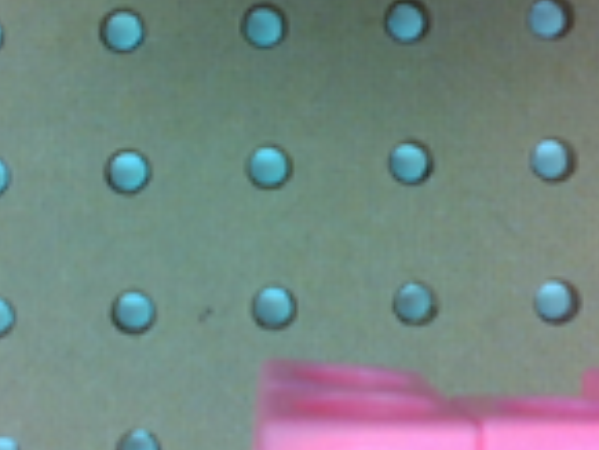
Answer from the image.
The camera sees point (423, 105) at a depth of 22.6cm.
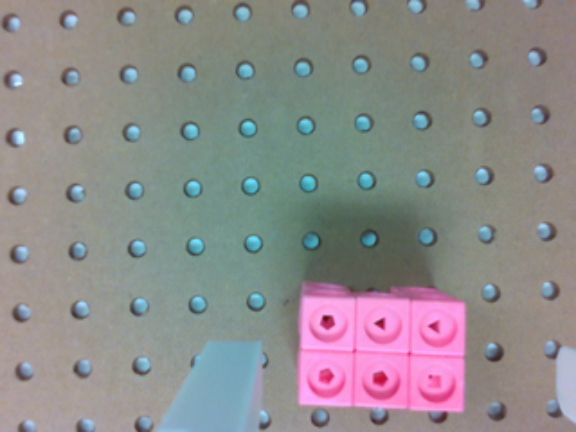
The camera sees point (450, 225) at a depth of 23.9cm.
